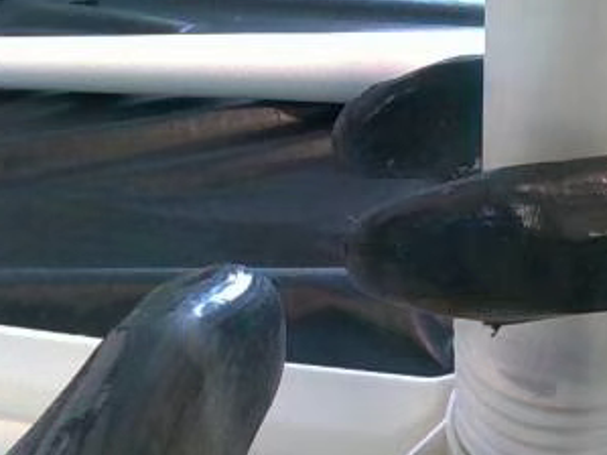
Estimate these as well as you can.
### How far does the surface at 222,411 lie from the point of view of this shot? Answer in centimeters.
~8.3 cm

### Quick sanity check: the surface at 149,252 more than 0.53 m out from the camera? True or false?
False

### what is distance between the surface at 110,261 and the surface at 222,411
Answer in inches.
~10.4 in

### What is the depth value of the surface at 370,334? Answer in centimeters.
~28.3 cm

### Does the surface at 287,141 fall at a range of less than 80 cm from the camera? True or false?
True

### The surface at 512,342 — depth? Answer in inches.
~6.9 in

